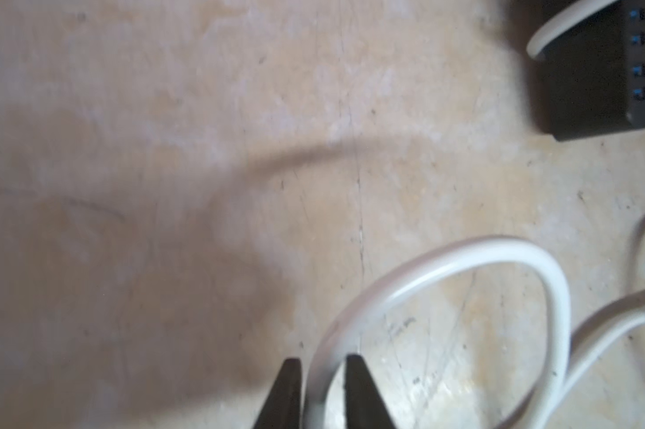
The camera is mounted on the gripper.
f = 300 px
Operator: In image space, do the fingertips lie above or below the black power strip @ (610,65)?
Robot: Below.
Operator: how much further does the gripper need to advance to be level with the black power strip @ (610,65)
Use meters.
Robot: About 0.086 m.
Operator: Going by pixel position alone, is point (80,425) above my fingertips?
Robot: No.
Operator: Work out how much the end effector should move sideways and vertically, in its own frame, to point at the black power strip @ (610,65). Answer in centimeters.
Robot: Right 13.2 cm, up 7.9 cm.
